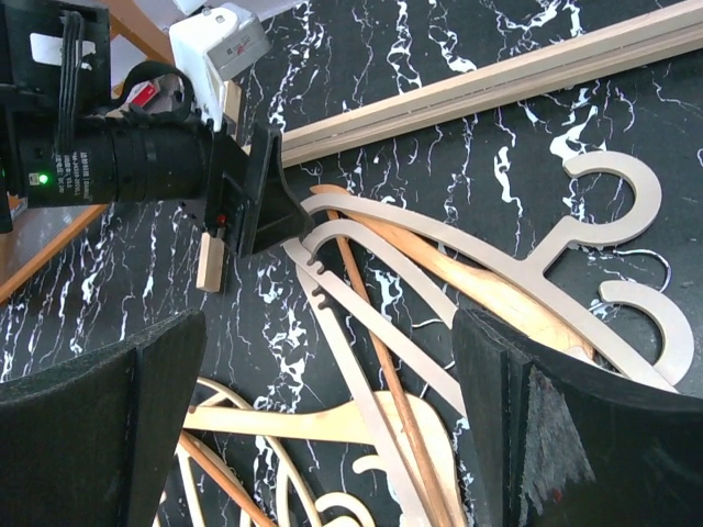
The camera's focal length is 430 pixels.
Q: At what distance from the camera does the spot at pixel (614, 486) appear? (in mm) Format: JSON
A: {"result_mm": 66}
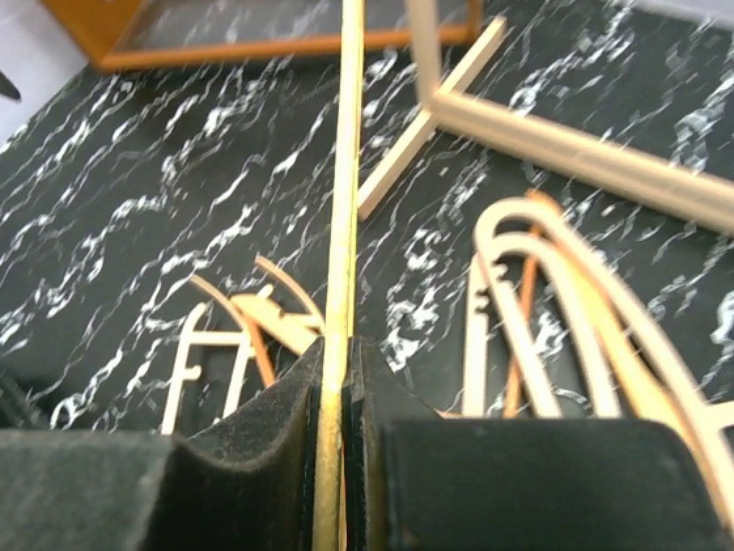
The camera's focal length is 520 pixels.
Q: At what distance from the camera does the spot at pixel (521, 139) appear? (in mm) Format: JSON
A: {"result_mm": 476}
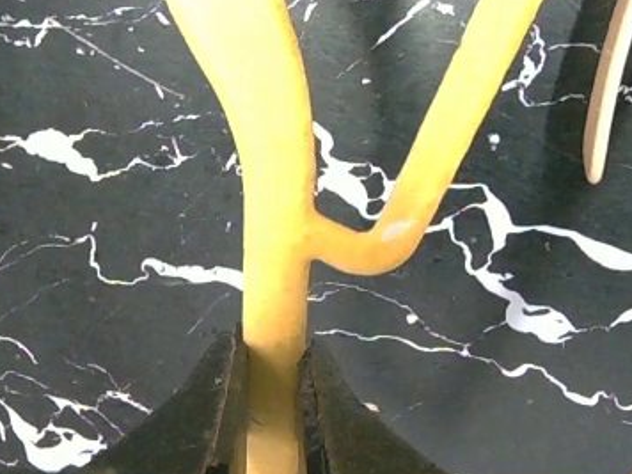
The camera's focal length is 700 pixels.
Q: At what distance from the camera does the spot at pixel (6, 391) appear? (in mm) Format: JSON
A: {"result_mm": 271}
